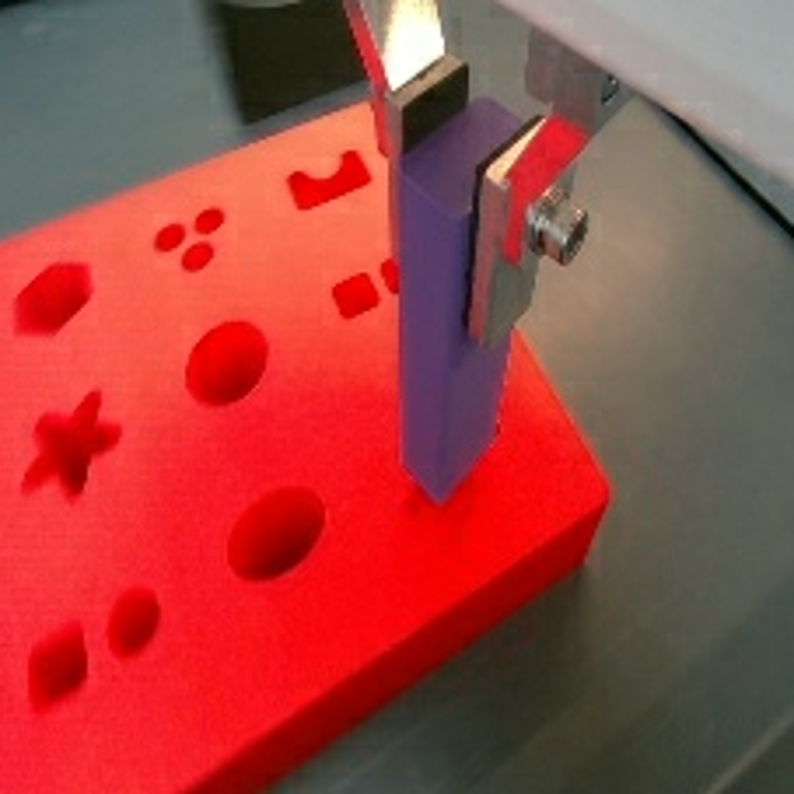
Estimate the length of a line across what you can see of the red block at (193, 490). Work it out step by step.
Actual size: about 24.2 cm
Opposite edges: (24, 236), (350, 725)
Size in the image = sqrt((350 - 24)^2 + (725 - 236)^2) = 588 px
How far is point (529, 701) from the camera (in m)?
0.223
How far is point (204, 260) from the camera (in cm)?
27.8
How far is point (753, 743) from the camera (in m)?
0.215
